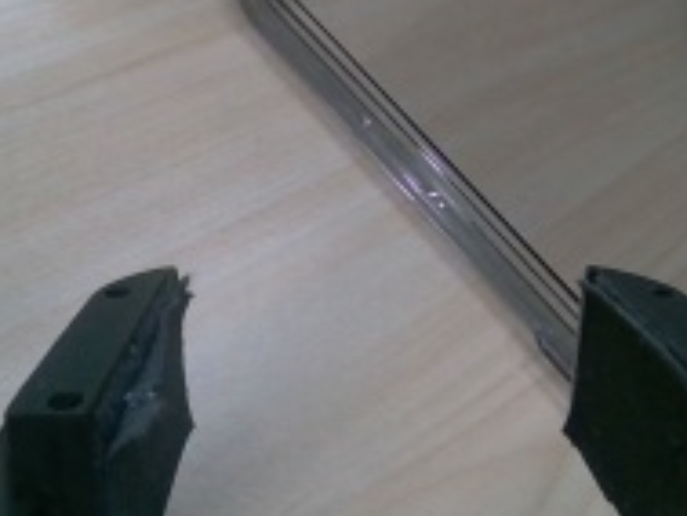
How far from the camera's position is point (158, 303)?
0.299 feet

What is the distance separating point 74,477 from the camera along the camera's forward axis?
70 millimetres

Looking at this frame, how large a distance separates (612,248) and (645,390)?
12.0 cm

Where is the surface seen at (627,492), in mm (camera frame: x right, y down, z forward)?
(31, 26, 89)

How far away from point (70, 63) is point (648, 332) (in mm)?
138

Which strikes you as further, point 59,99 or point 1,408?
point 59,99

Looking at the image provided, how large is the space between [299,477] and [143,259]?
5.2cm

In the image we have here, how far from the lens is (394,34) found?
214 mm

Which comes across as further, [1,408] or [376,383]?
[376,383]

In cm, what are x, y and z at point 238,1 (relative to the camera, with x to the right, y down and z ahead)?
(-2.7, -6.5, 20.1)

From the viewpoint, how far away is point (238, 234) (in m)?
0.164

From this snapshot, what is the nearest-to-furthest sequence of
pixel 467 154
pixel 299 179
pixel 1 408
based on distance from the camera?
pixel 1 408 → pixel 299 179 → pixel 467 154

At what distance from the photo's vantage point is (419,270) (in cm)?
17.5

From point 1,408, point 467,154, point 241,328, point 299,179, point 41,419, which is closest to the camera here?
point 41,419

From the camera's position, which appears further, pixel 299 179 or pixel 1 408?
pixel 299 179

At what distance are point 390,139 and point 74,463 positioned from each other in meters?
0.137

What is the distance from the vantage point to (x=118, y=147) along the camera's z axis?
165mm

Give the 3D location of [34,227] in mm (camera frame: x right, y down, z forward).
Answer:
(-60, -6, 150)

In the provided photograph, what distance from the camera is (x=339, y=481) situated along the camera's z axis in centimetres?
14.4

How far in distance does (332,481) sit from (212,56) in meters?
0.104

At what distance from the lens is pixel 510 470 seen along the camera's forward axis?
157 mm

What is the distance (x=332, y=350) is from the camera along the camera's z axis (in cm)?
15.7

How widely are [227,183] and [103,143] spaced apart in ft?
0.089
